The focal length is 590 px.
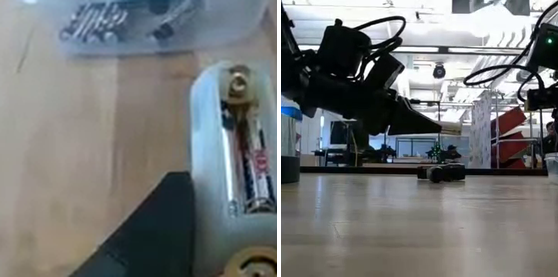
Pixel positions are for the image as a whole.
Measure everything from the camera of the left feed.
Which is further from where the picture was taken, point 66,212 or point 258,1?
point 258,1

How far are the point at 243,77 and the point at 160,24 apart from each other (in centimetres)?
20.1

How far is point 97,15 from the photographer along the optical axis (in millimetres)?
324

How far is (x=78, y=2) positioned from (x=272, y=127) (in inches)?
9.27

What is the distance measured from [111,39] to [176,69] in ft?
0.147

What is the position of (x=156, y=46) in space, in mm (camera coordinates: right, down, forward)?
(10, -51, 320)

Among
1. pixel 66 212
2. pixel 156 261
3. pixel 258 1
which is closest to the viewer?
pixel 156 261

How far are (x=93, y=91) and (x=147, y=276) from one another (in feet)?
0.828

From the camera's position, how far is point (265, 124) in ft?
0.357

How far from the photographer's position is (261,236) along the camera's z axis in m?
0.089

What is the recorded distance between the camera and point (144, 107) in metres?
0.292

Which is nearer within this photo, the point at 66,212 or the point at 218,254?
the point at 218,254

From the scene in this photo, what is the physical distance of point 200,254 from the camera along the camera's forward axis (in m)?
0.092

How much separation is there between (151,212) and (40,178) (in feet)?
0.637

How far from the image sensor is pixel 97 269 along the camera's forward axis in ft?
0.232

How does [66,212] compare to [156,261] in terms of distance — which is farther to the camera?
[66,212]

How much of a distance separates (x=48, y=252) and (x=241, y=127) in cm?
14.9

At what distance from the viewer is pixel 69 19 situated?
13.05 inches

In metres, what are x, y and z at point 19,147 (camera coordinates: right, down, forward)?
(-0.059, 0.004, 0.299)

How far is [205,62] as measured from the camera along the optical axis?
11.98 inches

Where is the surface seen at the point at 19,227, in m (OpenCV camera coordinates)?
(-0.050, 0.037, 0.256)

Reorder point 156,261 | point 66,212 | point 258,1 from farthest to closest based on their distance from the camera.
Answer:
point 258,1, point 66,212, point 156,261

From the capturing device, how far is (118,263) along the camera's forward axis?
72mm
